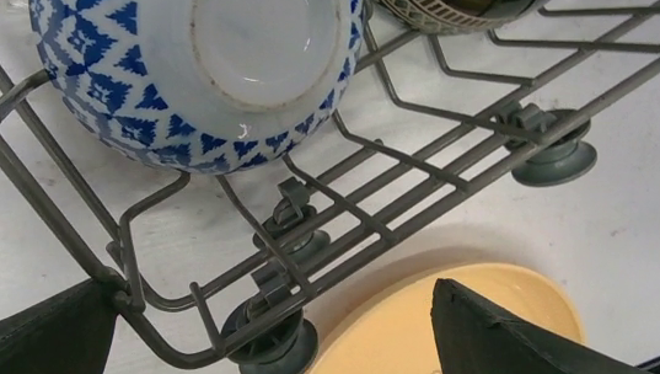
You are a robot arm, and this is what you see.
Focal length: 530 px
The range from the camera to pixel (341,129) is 9.7 inches.
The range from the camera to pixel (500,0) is 7.2 inches.
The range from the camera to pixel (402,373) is 11.8 inches.
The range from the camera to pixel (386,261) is 11.0 inches.
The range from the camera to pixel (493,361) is 4.1 inches.
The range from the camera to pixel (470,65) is 10.5 inches.
